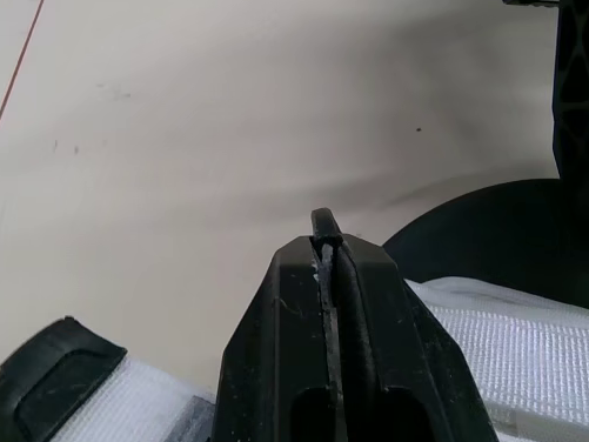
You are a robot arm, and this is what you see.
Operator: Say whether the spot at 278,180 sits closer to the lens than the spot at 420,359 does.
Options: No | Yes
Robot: No
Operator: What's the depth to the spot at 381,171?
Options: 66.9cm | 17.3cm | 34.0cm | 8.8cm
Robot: 17.3cm
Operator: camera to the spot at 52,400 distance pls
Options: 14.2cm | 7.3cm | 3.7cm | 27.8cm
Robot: 7.3cm
